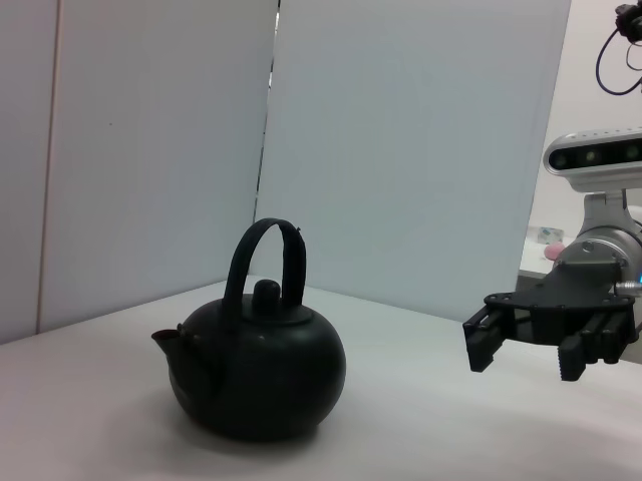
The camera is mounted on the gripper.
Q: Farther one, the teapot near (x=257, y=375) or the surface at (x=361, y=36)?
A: the surface at (x=361, y=36)
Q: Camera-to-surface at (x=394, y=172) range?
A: about 87.0 cm
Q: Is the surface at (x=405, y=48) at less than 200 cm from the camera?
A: yes
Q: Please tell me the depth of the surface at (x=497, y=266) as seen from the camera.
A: about 83.4 cm
